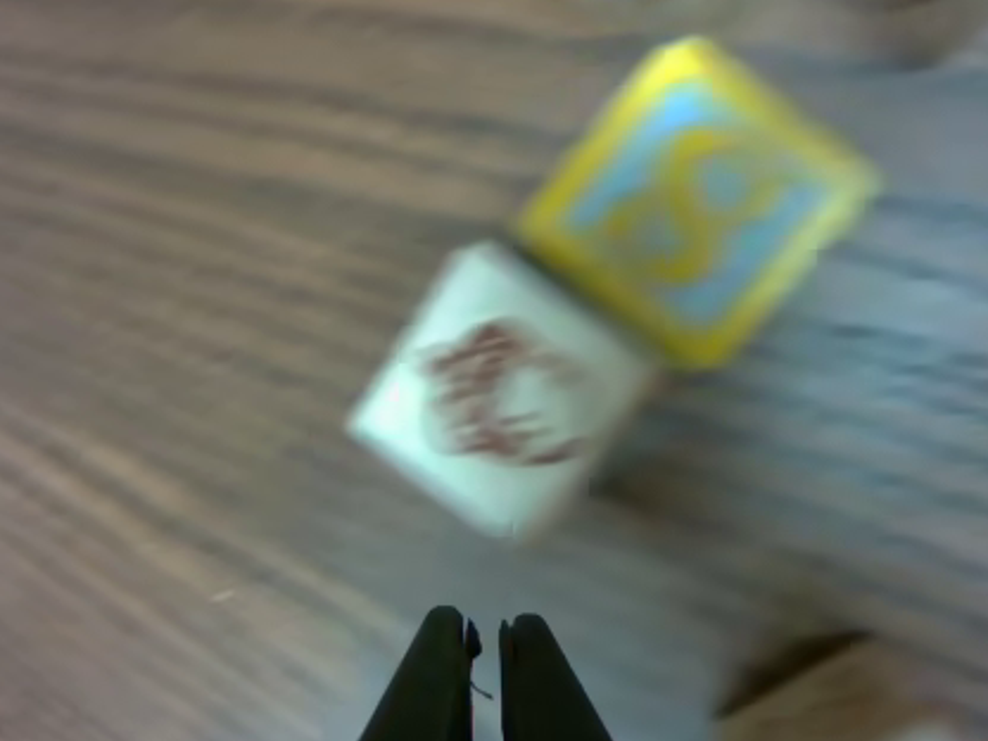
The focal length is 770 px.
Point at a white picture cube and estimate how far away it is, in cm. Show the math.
Location: (509, 385)
Edge pixels: (430, 494), (569, 299)
Size in the image = √((569 - 430)² + (494 - 299)²) = 239 px
Physical size ≈ 3.2 cm
Distance = focal length · physical size / size in the image = 770 · 3.2 / 239 = 10.3 cm
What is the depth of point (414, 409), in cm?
10.4
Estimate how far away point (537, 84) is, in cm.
12.8
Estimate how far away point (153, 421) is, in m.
0.15
